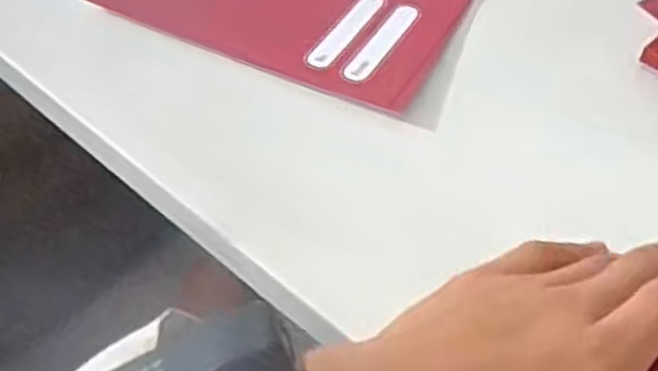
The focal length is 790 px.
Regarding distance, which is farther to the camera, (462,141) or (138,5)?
(138,5)

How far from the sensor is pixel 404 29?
0.39 meters

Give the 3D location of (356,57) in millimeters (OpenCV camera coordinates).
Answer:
(14, -61, 373)

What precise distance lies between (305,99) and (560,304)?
15.3 centimetres

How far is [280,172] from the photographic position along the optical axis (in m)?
0.34

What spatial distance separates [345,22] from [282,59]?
4.3 centimetres

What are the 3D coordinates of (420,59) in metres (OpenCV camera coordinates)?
(0.045, -0.061, 0.376)

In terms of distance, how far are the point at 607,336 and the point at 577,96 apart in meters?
0.15

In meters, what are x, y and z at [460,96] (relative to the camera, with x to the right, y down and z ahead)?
(0.061, -0.042, 0.363)

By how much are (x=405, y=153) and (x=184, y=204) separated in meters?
0.10

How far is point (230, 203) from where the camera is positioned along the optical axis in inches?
12.82

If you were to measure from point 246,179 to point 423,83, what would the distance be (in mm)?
97

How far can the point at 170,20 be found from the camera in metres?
0.38

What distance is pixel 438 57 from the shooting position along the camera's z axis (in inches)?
14.80

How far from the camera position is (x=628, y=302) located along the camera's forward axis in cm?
24.9

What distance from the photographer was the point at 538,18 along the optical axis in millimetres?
393

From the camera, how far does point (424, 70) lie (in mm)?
371

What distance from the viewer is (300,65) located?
366 mm
